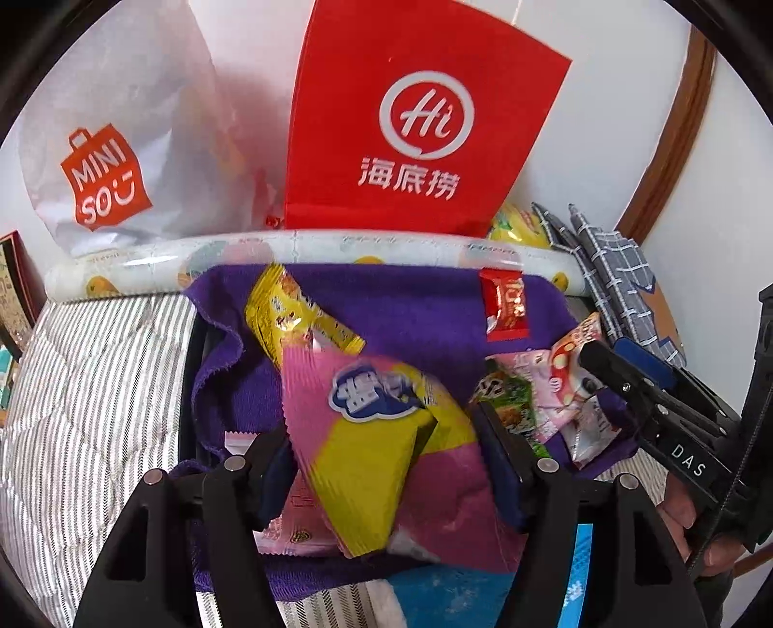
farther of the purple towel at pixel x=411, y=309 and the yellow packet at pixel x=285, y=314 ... The purple towel.
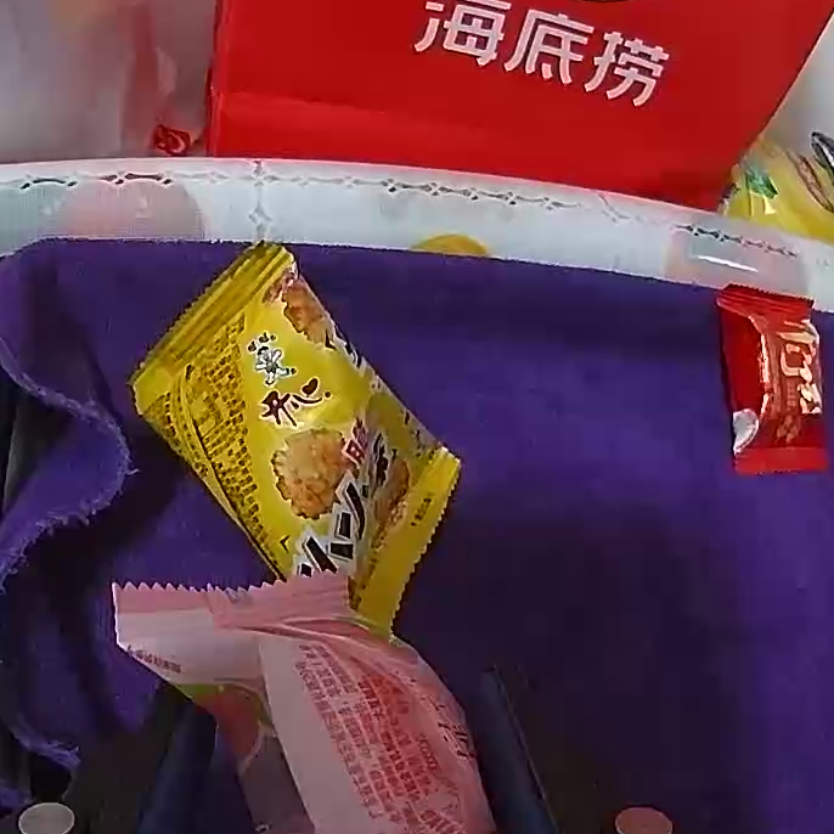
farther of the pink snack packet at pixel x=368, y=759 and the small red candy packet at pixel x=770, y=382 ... The small red candy packet.
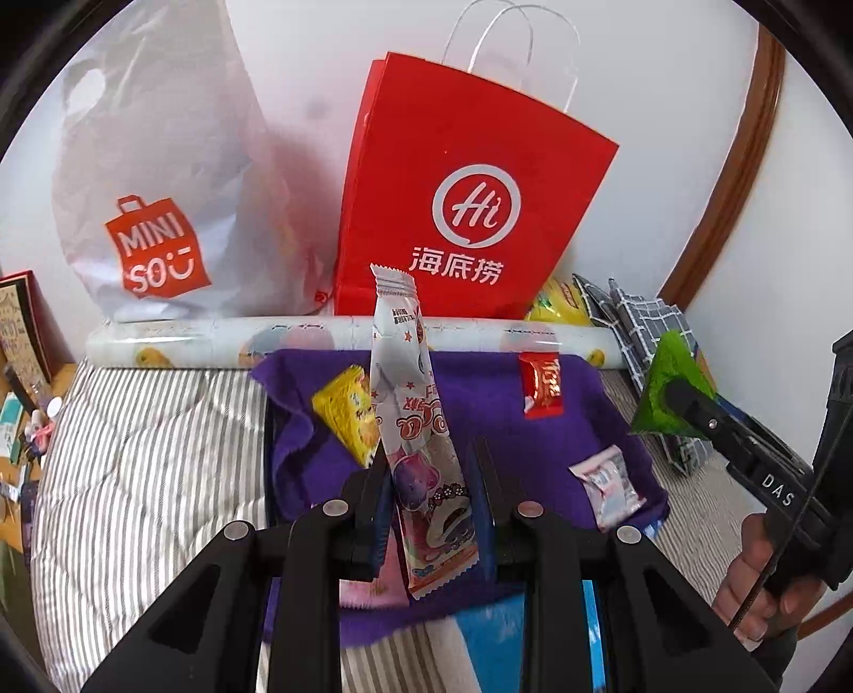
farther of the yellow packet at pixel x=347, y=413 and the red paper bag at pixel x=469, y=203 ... The red paper bag.
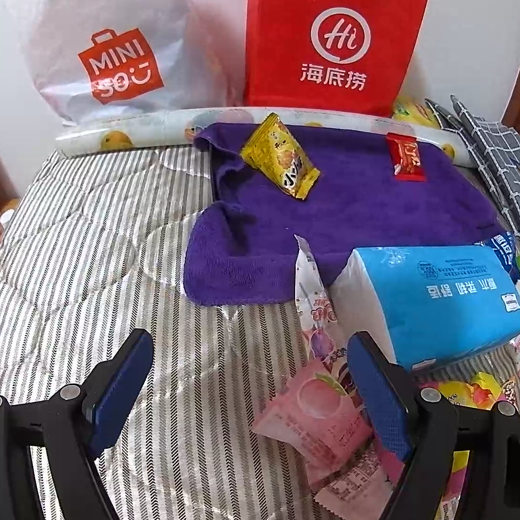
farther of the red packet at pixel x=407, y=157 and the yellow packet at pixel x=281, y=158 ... The red packet.
